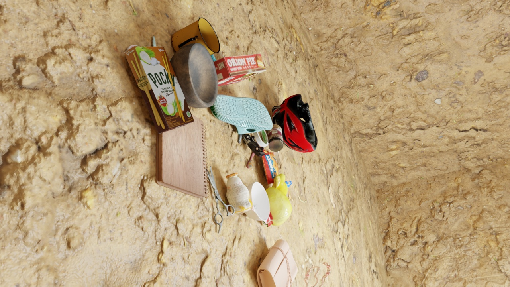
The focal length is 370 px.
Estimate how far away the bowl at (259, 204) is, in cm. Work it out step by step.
Edge pixels: (260, 183), (256, 220)
Actual size across the view: about 11.0 cm
Apparent size = sqrt((260 - 256)^2 + (220 - 183)^2) = 37 px
Distance from the camera = focal length * actual size / apparent size = 370 * 11.0 / 37 = 110.0 cm
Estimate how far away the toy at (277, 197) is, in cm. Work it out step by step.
Edge pixels: (278, 174), (279, 225)
Actual size across the view: about 16.8 cm
Apparent size = sqrt((279 - 278)^2 + (225 - 174)^2) = 51 px
Distance from the camera = focal length * actual size / apparent size = 370 * 16.8 / 51 = 121.9 cm
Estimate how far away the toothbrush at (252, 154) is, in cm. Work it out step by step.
Edge pixels: (251, 141), (249, 168)
Actual size across the view: about 9.0 cm
Apparent size = sqrt((251 - 249)^2 + (168 - 141)^2) = 27 px
Distance from the camera = focal length * actual size / apparent size = 370 * 9.0 / 27 = 123.3 cm
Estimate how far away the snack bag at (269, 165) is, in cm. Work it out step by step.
Edge pixels: (265, 150), (272, 183)
Actual size across the view: about 11.8 cm
Apparent size = sqrt((272 - 265)^2 + (183 - 150)^2) = 34 px
Distance from the camera = focal length * actual size / apparent size = 370 * 11.8 / 34 = 128.4 cm
